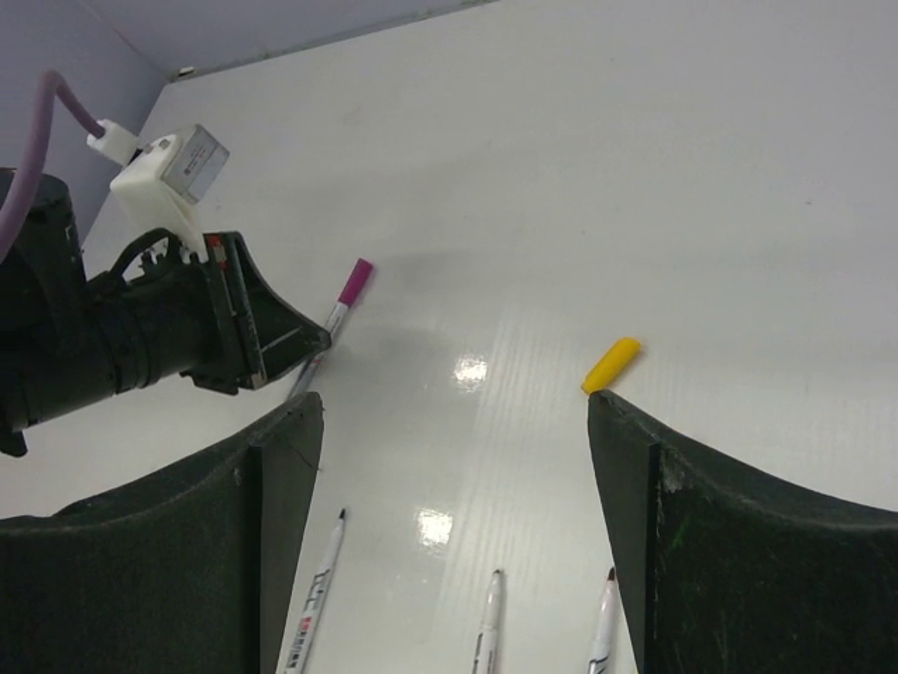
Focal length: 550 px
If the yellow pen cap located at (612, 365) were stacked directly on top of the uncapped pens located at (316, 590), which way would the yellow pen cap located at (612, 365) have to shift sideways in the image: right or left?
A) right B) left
B) left
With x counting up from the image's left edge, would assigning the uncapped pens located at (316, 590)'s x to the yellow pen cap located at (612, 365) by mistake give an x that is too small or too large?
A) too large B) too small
B) too small
